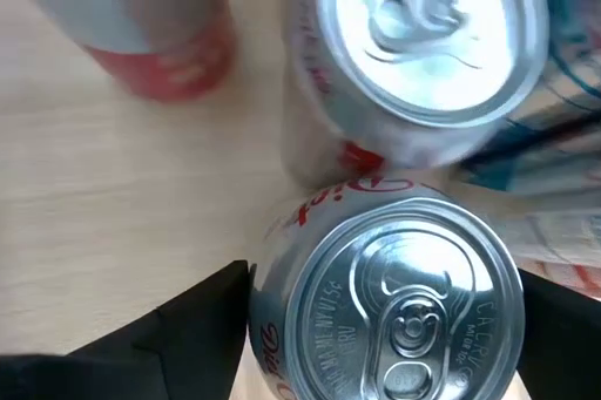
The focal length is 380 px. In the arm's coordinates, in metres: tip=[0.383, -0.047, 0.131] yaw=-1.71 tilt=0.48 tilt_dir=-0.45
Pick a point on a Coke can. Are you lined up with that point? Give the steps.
Coke can: pixel (387, 318)
Going straight down, the gripper lands at: (381, 275)
Gap right in the picture ~ -0.006 m
Gap up in the picture ~ -0.006 m
Picture right, in the arm's axes = (cos(yaw), sin(yaw)) = (cos(-1.71), sin(-1.71)) = (-0.139, -0.990)
Picture up, in the arm's axes = (-sin(yaw), cos(yaw)) = (0.990, -0.139)
Move = gap right * picture right + gap up * picture up = -0.006 * (-0.139, -0.990) + (-0.006) * (0.990, -0.139) = (-0.005, 0.007) m
Goal = tip + move = (0.383, -0.047) + (-0.005, 0.007) = (0.378, -0.040) m
Length of the move = sqrt((-0.005)**2 + 0.007**2) = 0.009 m
Lined up (within 0.02 m)? 0.009 < 0.02, so yes
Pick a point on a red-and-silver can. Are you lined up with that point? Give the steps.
Red-and-silver can: pixel (161, 41)
Going straight down, the gripper lands at: (381, 275)
Gap right in the picture ~ -0.070 m
Gap up in the picture ~ 0.077 m
Picture right, in the arm's axes = (cos(yaw), sin(yaw)) = (cos(-1.71), sin(-1.71)) = (-0.139, -0.990)
Picture up, in the arm's axes = (-sin(yaw), cos(yaw)) = (0.990, -0.139)
Move = gap right * picture right + gap up * picture up = -0.070 * (-0.139, -0.990) + 0.077 * (0.990, -0.139) = (0.086, 0.059) m
Goal = tip + move = (0.383, -0.047) + (0.086, 0.059) = (0.469, 0.012) m
Length of the move = sqrt(0.086**2 + 0.059**2) = 0.104 m
Lined up (within 0.02 m)? 0.104 >= 0.02, so no
